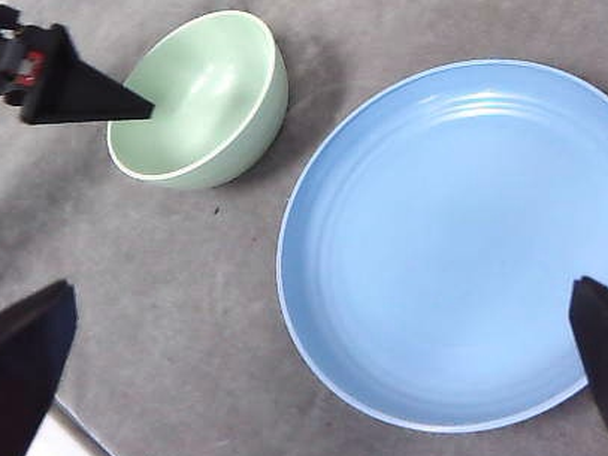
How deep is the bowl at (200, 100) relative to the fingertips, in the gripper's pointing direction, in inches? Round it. The bowl at (200, 100) is 16 inches ahead.
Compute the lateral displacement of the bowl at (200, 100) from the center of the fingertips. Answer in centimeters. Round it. About 9 centimeters to the left.
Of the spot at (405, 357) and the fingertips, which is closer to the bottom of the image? The spot at (405, 357) is nearer the bottom of the image than the fingertips.
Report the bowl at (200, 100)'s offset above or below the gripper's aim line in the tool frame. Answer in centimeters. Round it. It's 9 centimeters down in the gripper's frame.
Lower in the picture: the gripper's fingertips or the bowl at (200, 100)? In the picture, the gripper's fingertips appear lower than the bowl at (200, 100).
